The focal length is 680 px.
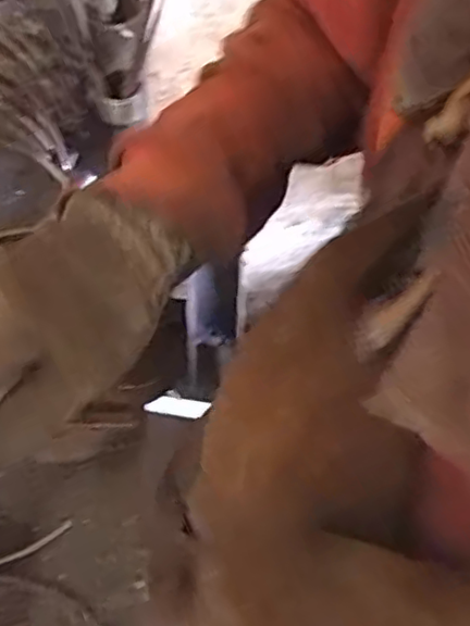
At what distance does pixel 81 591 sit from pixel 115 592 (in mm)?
22

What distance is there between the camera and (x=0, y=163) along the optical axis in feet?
1.96

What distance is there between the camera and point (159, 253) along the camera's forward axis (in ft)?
1.05

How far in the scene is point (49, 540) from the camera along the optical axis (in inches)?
17.89

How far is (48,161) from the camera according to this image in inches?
22.18

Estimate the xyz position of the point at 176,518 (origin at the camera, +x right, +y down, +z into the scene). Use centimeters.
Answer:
(-4.2, 13.5, 46.8)

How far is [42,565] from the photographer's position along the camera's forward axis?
446 mm

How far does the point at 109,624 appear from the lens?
43.1cm

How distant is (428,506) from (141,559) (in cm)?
21.6

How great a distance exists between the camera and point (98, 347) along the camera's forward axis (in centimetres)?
30.9

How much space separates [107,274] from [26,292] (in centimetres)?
3.8

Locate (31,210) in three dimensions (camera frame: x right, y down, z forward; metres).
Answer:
(-0.185, -0.094, 0.590)

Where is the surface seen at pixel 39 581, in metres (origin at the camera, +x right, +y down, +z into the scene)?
(-0.127, 0.171, 0.440)

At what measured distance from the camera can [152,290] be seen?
31.8cm

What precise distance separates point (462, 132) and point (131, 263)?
0.15 metres

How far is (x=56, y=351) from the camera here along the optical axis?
0.985 feet
